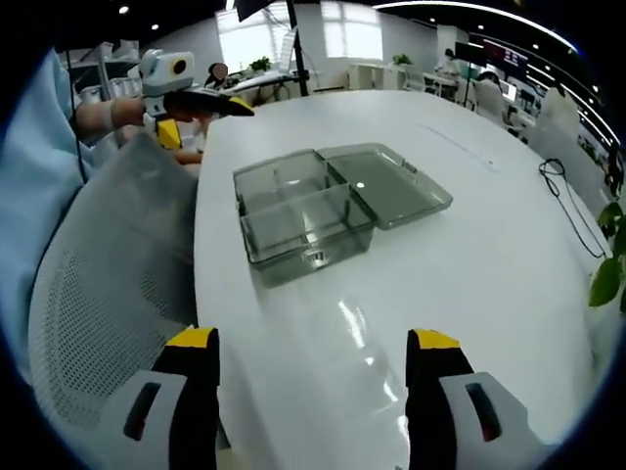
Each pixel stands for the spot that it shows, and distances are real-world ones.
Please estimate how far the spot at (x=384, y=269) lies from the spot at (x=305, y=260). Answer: 8.2 centimetres.
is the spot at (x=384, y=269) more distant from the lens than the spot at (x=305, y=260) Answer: Yes.
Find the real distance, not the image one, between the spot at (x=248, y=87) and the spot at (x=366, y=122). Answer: 56.9 centimetres.
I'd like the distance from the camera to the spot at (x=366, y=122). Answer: 45.7 centimetres.
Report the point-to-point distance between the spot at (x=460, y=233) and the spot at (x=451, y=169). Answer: 16.6 centimetres.
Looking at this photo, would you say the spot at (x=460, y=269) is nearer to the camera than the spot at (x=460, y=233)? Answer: Yes.
